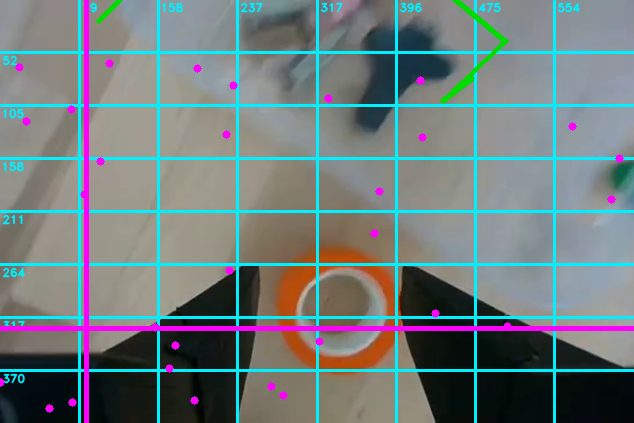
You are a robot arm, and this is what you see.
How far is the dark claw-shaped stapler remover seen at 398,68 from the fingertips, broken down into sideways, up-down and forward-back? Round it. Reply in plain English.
Move 5 centimetres to the right, 6 centimetres up and 13 centimetres forward.
